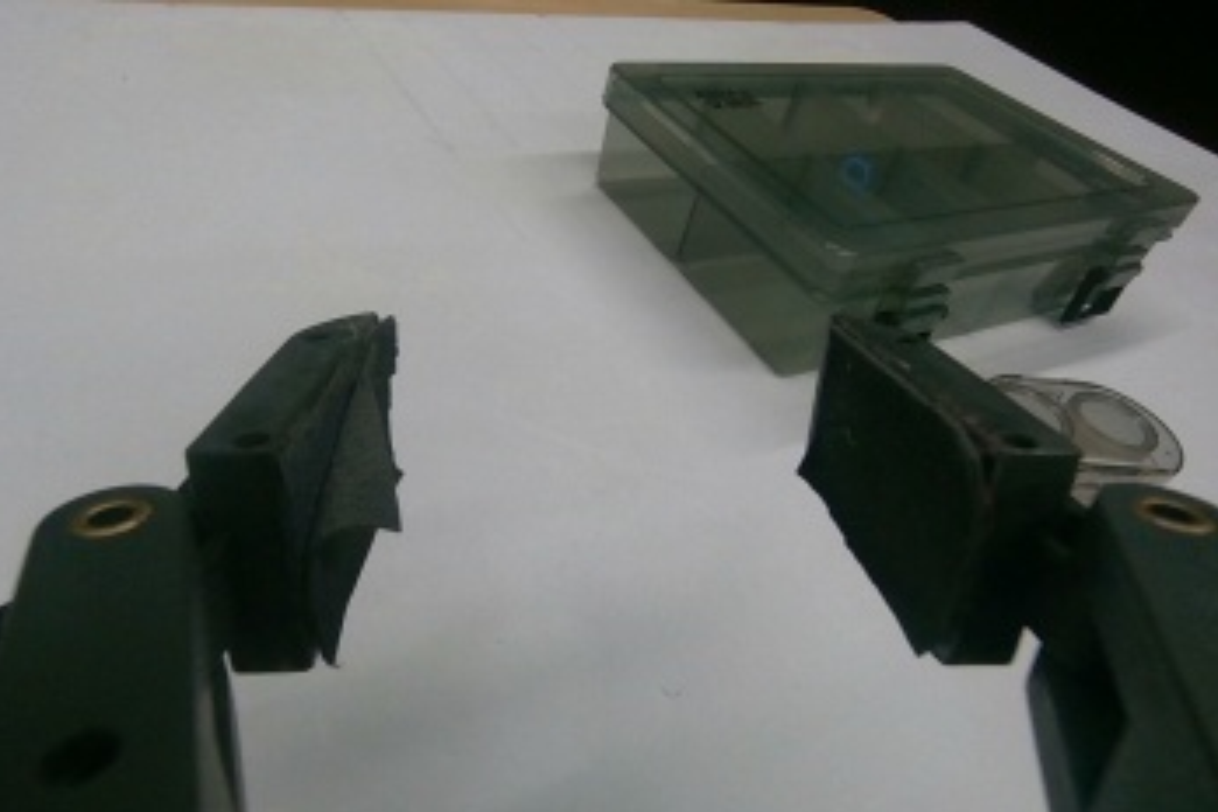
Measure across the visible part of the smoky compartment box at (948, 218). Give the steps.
True size ≈ 21.1 cm
Edge pixels: (631, 218), (1181, 218)
Apparent size = 1181 − 631 = 550 px
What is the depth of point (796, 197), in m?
0.23
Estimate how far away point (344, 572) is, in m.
0.09
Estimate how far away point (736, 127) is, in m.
0.27
